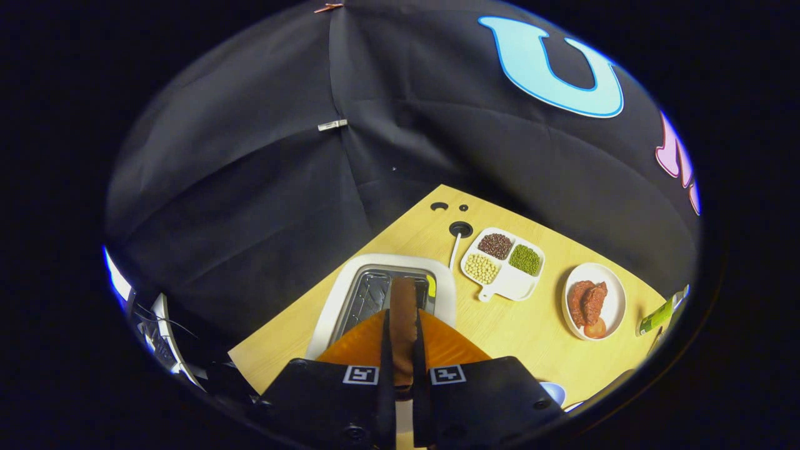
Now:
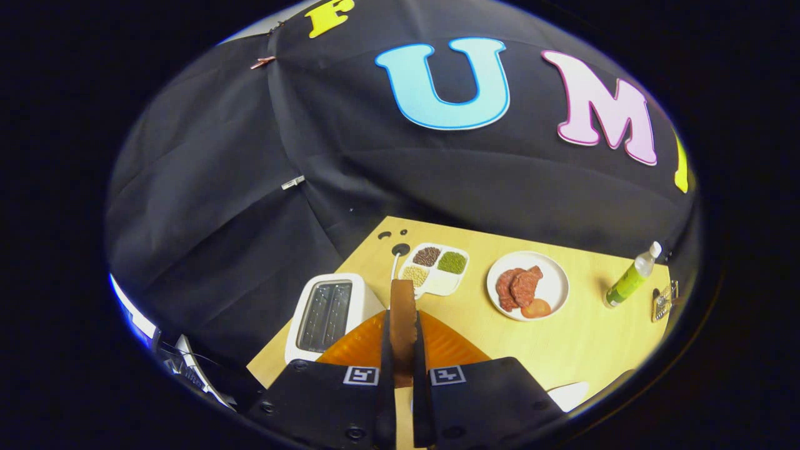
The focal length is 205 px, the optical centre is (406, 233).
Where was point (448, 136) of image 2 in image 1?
[554, 114]
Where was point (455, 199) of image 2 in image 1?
[536, 184]
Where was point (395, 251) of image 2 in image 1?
[454, 230]
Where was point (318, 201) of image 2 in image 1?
[357, 151]
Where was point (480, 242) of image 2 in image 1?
[552, 241]
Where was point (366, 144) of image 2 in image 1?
[444, 95]
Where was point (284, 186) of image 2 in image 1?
[320, 127]
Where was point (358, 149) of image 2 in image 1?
[431, 99]
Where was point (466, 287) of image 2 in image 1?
[538, 294]
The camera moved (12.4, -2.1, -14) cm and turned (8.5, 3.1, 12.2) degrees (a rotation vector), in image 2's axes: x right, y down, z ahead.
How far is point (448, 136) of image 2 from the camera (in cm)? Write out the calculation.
In image 1: (554, 114)
Lens distortion: too large to triangulate
Depth ≈ 47.2 cm
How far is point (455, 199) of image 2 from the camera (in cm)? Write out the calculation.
In image 1: (536, 184)
Lens distortion: too large to triangulate
Depth ≈ 61.3 cm
